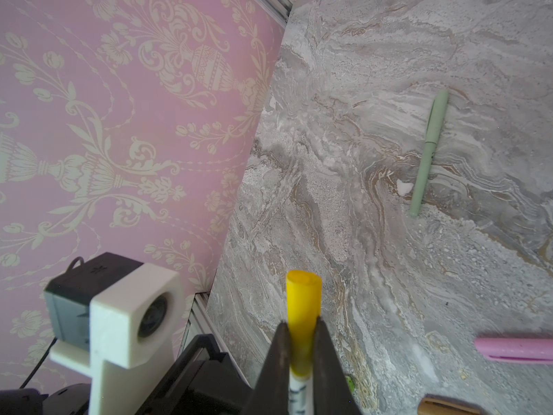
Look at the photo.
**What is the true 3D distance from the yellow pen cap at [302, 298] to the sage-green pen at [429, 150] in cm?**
24.9 centimetres

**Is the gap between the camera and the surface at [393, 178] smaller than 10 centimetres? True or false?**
false

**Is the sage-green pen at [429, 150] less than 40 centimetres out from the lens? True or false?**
true

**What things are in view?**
A green pen, part of a pink pen, a yellow-ended object in a dark gripper, a white and black camera-like device, and part of a brown object are on or above a marbled surface beside a pink patterned wall.

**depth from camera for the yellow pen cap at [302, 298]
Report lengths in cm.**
8.2 centimetres

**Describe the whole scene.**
A dark gripper holds a pen-like object with a yellow end above a grey and brown marbled surface. A green pen lies further away, with a pink pen and a brown object partly visible at the lower right. On the left are a pink wall with a pale floral pattern and a white and black device with a round lens.

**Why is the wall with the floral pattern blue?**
The wall with the floral pattern is actually pink, not blue.

